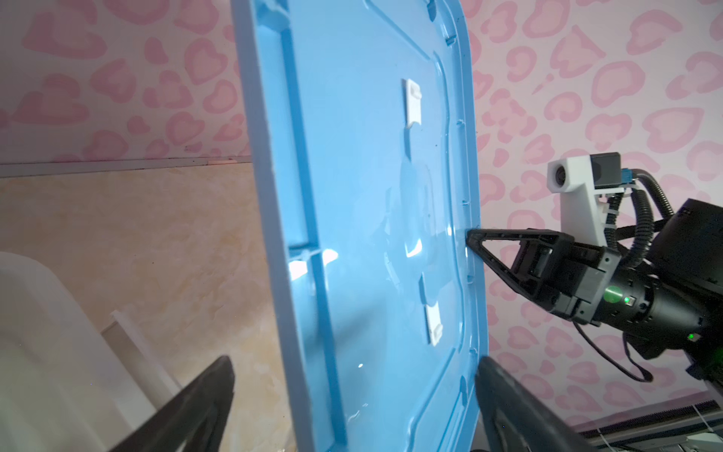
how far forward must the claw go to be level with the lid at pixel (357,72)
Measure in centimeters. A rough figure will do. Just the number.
6
